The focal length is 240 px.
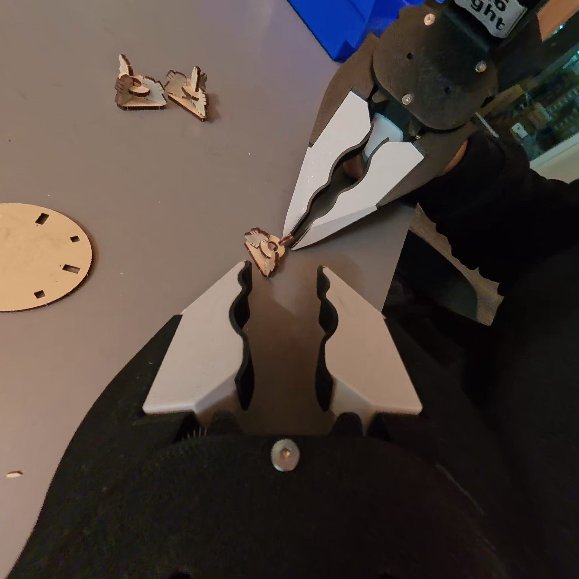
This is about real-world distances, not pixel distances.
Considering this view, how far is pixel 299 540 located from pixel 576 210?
352 millimetres

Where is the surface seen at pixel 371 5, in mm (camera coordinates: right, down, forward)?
(87, -302, 258)

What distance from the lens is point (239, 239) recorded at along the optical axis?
0.168 metres

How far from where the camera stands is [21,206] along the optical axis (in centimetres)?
11.6

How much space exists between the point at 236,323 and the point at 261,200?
4.99 inches

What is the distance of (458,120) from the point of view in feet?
0.475

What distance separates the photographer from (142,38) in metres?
0.186

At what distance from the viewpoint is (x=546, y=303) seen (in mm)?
153

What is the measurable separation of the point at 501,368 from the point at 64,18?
0.372 meters

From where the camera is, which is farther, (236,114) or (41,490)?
(236,114)

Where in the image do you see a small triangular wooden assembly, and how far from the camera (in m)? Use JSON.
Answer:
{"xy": [264, 252], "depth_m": 0.163}

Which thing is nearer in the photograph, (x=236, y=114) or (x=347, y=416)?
(x=347, y=416)

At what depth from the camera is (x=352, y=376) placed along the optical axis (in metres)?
0.071

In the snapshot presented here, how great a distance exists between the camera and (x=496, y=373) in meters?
0.165

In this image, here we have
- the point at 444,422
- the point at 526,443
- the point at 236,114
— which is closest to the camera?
the point at 444,422

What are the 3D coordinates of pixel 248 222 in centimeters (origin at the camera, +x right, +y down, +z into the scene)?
(-2.9, -4.9, 17.6)

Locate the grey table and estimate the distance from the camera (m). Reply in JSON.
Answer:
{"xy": [188, 172], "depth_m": 0.166}

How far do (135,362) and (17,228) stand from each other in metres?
0.102

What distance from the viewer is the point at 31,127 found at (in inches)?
5.18
